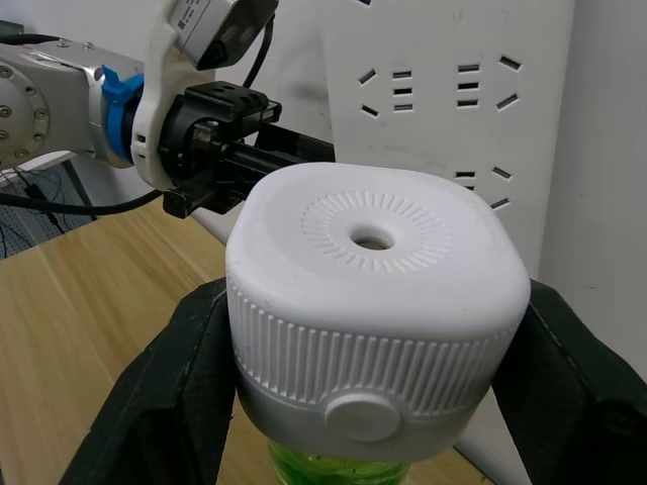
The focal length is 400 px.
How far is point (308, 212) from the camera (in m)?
0.08
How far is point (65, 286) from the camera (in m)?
0.46
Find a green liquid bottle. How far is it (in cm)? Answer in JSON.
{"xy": [297, 469], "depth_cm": 9.3}
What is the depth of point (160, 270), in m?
0.47
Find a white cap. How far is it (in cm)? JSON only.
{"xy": [378, 285], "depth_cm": 6.4}
